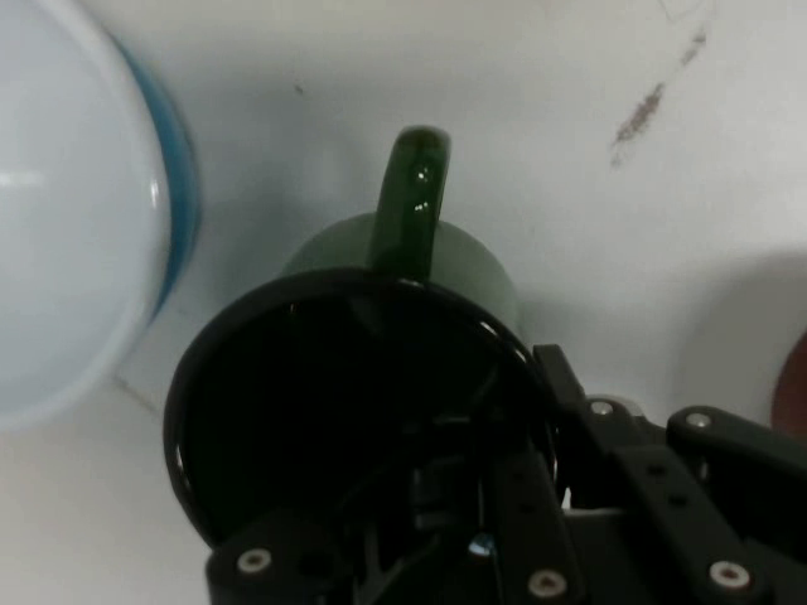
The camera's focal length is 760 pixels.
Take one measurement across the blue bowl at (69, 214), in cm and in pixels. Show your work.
Actual size ≈ 11.1 cm
Edges: (98, 25), (98, 382)
Size in pixels = 382 - 25 = 357 px
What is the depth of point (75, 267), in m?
0.286
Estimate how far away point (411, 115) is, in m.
0.274
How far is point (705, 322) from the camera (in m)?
0.275
